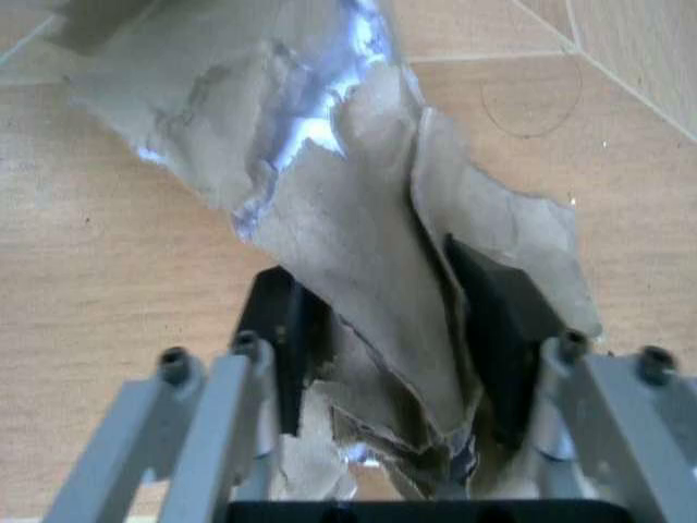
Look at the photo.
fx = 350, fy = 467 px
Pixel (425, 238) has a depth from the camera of 5.0 in.
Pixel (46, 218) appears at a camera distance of 5.9 in.
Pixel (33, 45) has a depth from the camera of 6.9 in.
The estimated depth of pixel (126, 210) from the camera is 5.8 in.
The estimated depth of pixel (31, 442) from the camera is 5.0 in.
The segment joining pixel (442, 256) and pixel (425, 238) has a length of 0.3 in.
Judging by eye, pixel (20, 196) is 6.0 in from the camera.
